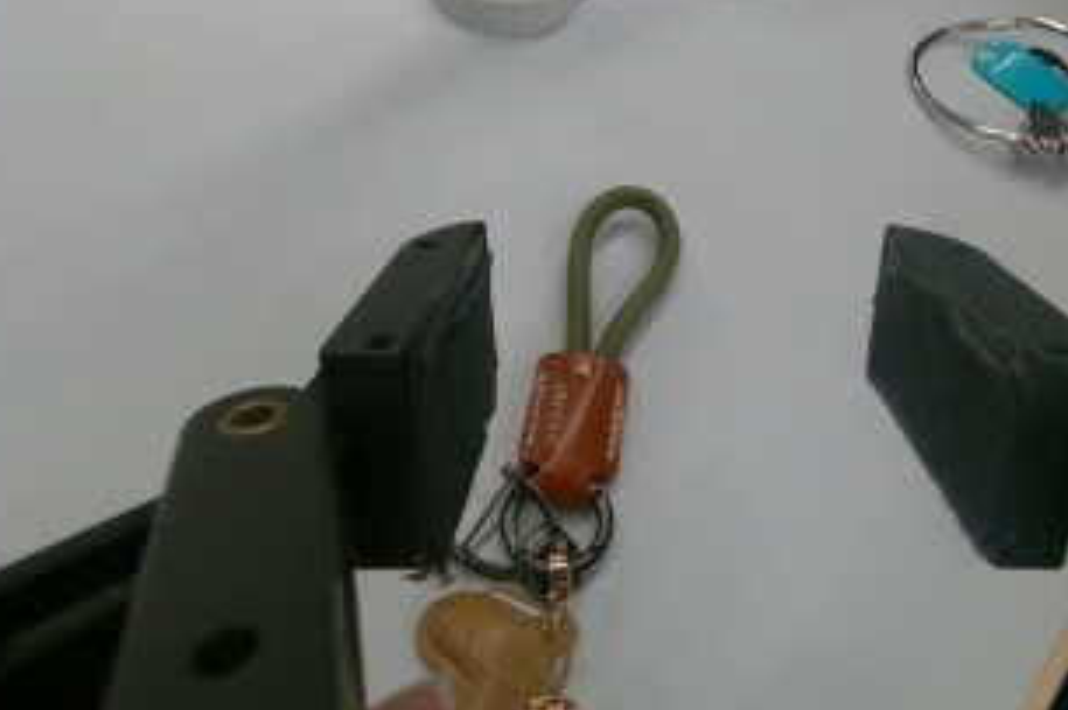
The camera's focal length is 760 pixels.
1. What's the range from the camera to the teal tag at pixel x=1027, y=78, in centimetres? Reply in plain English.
The camera is separated from the teal tag at pixel x=1027, y=78 by 33 centimetres.
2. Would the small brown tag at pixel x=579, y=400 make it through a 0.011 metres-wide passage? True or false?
False
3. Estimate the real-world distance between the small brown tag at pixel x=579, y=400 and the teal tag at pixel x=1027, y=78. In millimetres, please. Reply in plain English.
A straight line from the small brown tag at pixel x=579, y=400 to the teal tag at pixel x=1027, y=78 would be 255 millimetres long.
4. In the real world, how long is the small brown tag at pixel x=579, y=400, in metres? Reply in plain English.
At full length, the small brown tag at pixel x=579, y=400 measures close to 0.04 metres.
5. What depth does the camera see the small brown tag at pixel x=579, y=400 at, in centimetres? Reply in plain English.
The depth of the small brown tag at pixel x=579, y=400 is 20 centimetres.
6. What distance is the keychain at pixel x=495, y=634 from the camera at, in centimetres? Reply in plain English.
The keychain at pixel x=495, y=634 lies at roughly 17 centimetres from the camera.
